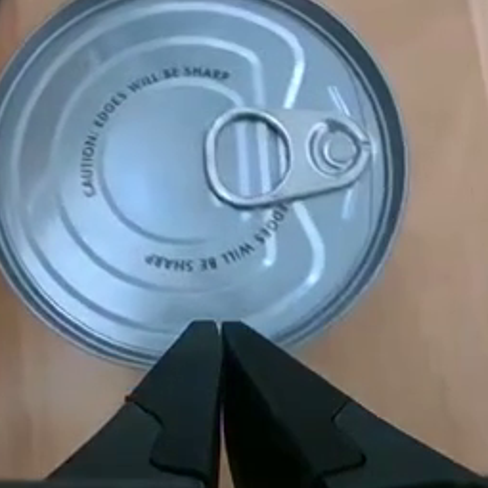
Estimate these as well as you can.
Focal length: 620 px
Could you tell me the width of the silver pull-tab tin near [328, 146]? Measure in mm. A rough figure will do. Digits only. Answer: 20
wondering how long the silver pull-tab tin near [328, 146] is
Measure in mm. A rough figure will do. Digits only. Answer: 36
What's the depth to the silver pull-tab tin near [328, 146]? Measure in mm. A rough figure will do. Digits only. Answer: 134
